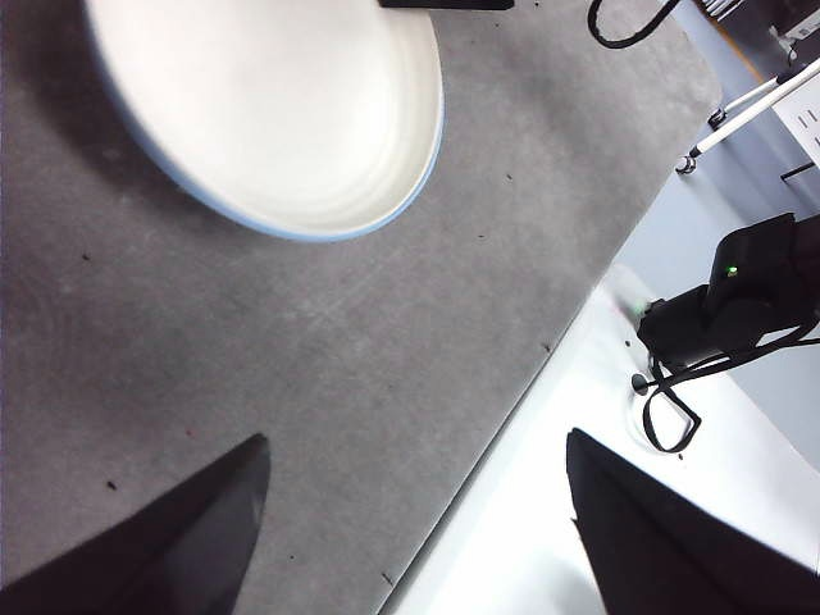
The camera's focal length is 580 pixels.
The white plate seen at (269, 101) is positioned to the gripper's left.
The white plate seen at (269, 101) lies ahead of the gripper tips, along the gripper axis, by two hundred seventy-five millimetres.
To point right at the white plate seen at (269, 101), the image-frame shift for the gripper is up.
